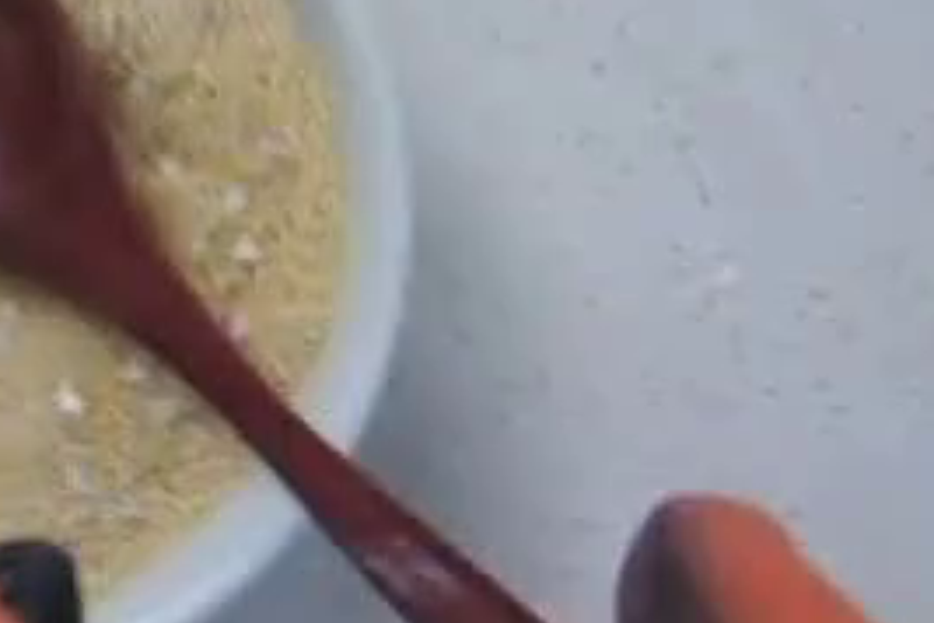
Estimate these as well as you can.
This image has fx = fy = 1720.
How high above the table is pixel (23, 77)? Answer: Its height is 5.6 cm.
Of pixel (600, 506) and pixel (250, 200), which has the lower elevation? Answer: It's pixel (600, 506).
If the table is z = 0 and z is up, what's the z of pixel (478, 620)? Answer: Its height is 6.2 cm.
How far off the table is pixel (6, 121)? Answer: Its height is 5.6 cm.
